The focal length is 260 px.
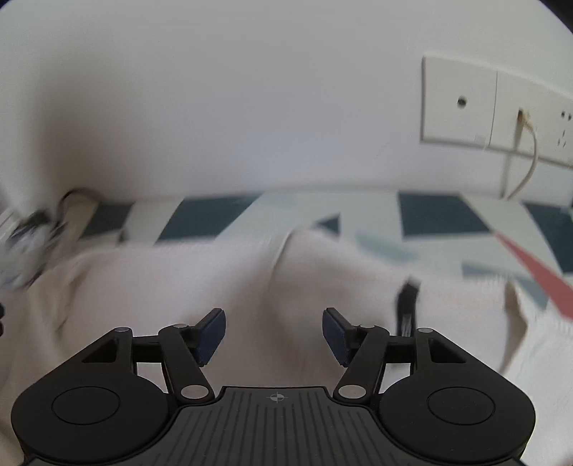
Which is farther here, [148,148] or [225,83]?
[148,148]

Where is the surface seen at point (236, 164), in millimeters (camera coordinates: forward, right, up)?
(309, -43, 101)

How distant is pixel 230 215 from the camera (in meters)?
0.302

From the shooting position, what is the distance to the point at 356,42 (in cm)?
18.5

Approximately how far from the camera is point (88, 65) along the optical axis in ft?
0.735

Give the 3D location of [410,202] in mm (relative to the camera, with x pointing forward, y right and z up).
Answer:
(265, 151, 51)

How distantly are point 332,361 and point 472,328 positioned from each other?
11.2 cm

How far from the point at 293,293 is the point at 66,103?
411 millimetres

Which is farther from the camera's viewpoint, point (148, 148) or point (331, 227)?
point (148, 148)

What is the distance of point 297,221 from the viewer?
0.901 ft

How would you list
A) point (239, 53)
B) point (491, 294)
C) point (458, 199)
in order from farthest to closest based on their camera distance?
1. point (458, 199)
2. point (239, 53)
3. point (491, 294)

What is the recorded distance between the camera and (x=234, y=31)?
19.6 centimetres

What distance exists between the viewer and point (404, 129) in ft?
0.772

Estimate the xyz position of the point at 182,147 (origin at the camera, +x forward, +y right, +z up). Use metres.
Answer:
(0.303, -0.110, 0.126)

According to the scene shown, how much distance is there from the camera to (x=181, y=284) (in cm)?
24.1

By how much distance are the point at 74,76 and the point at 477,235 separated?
528 mm

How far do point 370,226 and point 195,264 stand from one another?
0.174 meters

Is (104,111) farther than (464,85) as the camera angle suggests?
Yes

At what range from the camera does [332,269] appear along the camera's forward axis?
22.1cm

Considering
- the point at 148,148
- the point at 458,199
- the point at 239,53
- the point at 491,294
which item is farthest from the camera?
the point at 148,148

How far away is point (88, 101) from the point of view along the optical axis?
0.870 ft

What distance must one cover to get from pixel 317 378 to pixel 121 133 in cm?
36.2

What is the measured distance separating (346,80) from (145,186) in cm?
30.2
